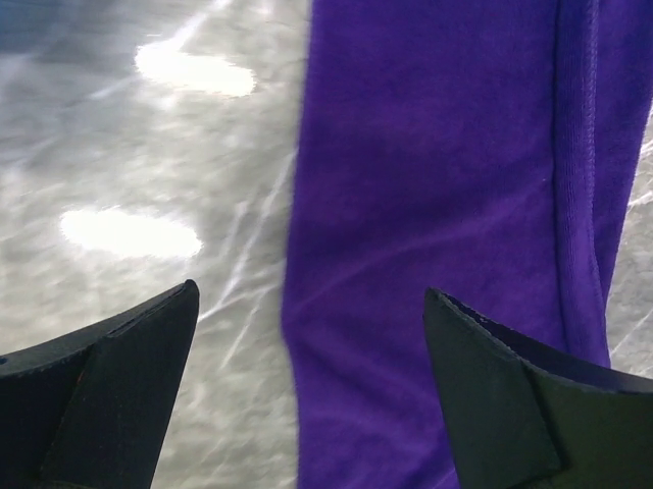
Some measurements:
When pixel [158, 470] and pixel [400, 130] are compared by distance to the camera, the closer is pixel [400, 130].
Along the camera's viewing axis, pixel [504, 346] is 89 mm out.
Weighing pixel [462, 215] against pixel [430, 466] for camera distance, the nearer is pixel [462, 215].
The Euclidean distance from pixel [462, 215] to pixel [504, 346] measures 168 mm.
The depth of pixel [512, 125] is 233 mm.
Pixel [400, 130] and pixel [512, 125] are 69 mm apart.
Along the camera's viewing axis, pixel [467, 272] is 259 mm out.
